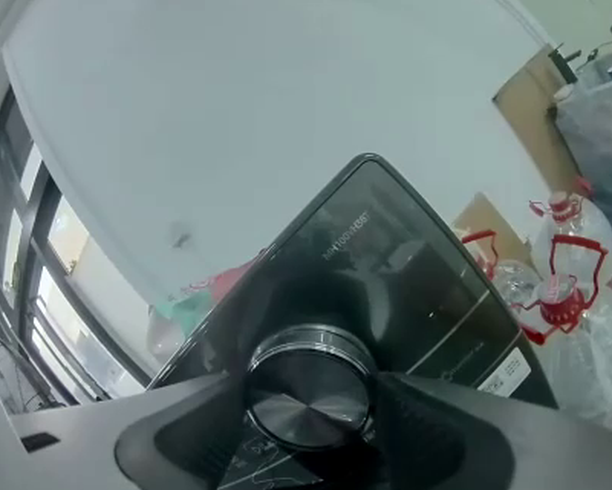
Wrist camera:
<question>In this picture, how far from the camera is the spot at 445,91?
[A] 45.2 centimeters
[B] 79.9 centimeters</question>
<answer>[B]</answer>
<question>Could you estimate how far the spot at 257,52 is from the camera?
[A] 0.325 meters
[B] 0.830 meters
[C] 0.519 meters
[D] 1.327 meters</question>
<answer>[B]</answer>
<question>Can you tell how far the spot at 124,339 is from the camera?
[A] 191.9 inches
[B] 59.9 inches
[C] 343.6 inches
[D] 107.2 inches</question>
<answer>[B]</answer>
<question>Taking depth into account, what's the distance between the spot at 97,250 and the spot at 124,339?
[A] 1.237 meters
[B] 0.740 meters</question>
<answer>[B]</answer>
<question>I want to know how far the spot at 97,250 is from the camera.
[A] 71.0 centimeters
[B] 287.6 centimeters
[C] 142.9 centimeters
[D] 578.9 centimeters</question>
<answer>[C]</answer>
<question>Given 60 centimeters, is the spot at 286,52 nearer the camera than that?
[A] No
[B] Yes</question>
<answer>[A]</answer>
